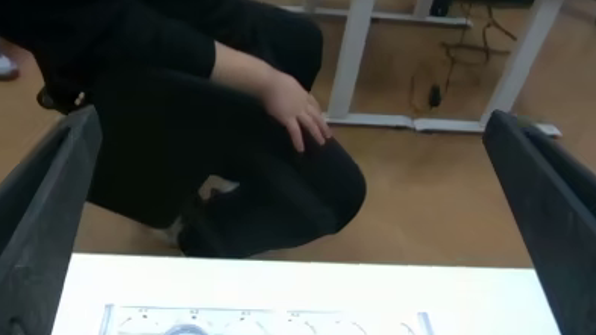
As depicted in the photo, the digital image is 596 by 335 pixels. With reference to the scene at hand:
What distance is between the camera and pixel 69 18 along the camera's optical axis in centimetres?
65.8

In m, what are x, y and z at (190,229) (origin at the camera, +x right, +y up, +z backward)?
(-0.228, -0.130, -1.023)

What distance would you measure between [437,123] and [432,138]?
0.244 ft

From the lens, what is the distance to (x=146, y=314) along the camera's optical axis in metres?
0.35

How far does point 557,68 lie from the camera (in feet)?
7.95

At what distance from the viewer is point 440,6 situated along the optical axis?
8.981ft

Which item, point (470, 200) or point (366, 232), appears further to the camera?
point (470, 200)

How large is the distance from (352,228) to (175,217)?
677 millimetres

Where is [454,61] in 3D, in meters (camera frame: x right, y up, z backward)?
(0.729, 0.502, -2.357)

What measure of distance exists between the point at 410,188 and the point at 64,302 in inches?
53.54

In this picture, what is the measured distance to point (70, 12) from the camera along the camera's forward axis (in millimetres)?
654

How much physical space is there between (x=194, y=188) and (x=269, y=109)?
0.20 meters

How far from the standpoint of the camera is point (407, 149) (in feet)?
5.93

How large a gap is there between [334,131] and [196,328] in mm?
1570

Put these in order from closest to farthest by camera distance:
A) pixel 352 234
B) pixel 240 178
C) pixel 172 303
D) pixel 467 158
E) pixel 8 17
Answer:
pixel 172 303 < pixel 8 17 < pixel 240 178 < pixel 352 234 < pixel 467 158

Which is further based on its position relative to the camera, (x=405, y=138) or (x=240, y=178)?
(x=405, y=138)

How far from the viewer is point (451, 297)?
475mm

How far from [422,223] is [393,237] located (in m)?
0.12

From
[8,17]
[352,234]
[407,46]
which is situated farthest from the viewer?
[407,46]

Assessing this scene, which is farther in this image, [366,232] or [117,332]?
[366,232]

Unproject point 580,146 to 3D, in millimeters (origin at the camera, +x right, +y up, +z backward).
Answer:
(1069, 84, -1960)

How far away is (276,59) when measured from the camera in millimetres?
1137

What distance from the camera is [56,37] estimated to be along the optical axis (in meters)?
0.67
